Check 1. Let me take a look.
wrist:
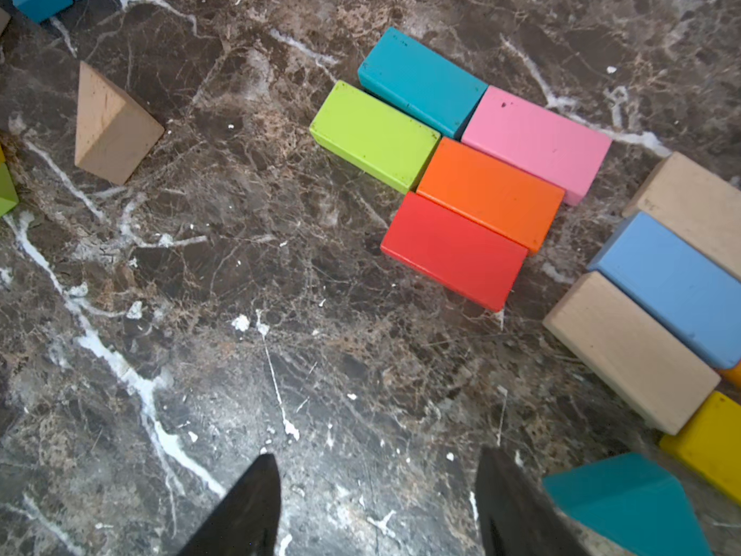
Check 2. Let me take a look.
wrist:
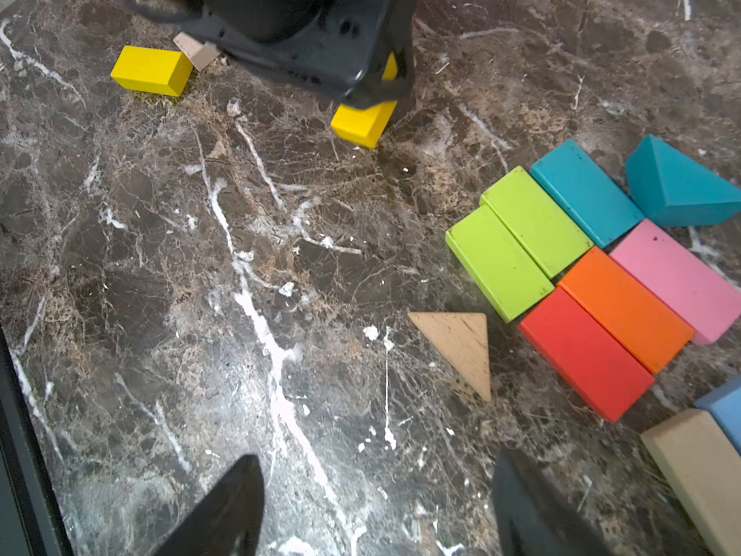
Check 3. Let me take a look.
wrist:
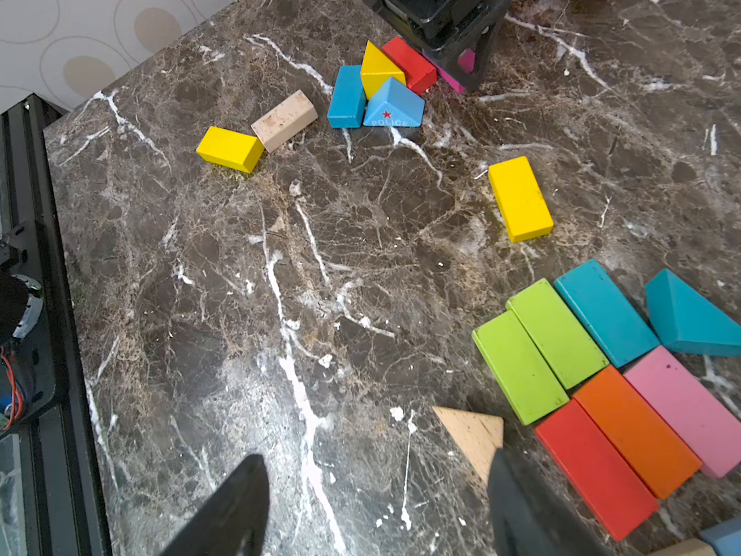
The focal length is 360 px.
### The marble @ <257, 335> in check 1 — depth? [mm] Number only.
186

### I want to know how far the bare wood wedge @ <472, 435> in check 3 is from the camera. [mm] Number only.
205

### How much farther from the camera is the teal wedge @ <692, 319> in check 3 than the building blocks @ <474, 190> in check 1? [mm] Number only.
36

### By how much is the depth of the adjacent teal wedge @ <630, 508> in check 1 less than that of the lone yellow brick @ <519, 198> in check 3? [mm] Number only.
141

